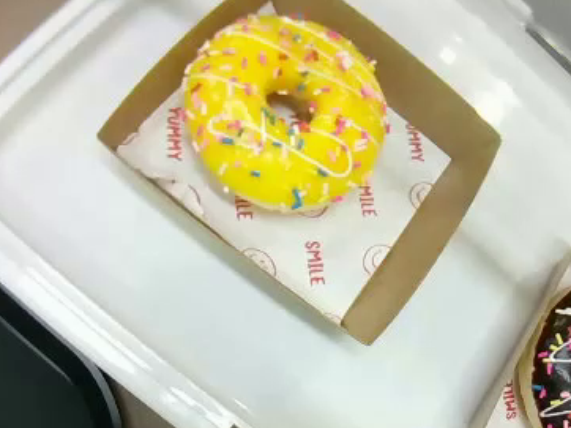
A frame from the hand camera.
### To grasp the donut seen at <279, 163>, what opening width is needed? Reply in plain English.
About 89 millimetres across.

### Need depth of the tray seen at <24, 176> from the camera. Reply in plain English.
Somewhere near 238 millimetres.

